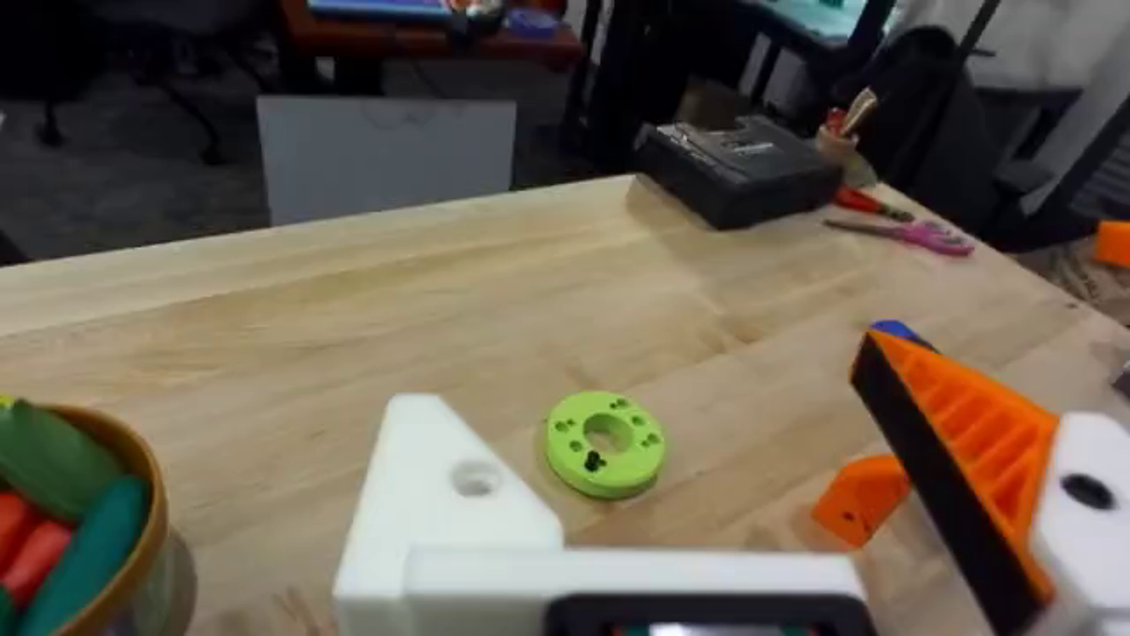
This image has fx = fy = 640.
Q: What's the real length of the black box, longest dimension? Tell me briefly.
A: Roughly 24.0 centimetres at its longest.
